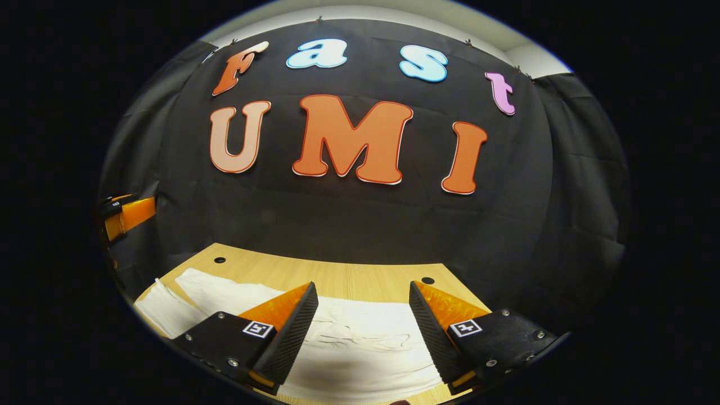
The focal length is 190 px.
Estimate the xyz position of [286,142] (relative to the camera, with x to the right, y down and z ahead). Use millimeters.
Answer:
(-258, -253, 551)

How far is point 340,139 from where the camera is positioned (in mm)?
561

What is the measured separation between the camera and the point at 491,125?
22.34 inches

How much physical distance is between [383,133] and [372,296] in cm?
61.4

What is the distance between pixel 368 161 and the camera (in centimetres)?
59.5

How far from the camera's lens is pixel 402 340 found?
31.7 centimetres

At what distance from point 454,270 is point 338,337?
0.694m

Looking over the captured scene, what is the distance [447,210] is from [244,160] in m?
0.836

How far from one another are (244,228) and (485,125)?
1.146m

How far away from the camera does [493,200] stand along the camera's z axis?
0.693 metres

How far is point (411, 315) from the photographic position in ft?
1.359

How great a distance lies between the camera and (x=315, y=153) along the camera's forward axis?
1.873 ft

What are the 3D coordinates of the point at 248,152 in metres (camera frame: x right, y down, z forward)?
(-0.419, -0.231, 0.547)

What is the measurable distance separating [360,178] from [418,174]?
0.214 meters

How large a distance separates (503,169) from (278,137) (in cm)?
96.6

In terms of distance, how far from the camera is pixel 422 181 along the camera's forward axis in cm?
64.0

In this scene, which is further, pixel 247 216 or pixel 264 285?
pixel 247 216

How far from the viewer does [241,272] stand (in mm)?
530

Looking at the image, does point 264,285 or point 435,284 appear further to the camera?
point 435,284

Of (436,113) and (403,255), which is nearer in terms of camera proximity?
(436,113)

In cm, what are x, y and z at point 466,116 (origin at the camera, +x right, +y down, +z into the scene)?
(42.5, -41.5, 55.5)
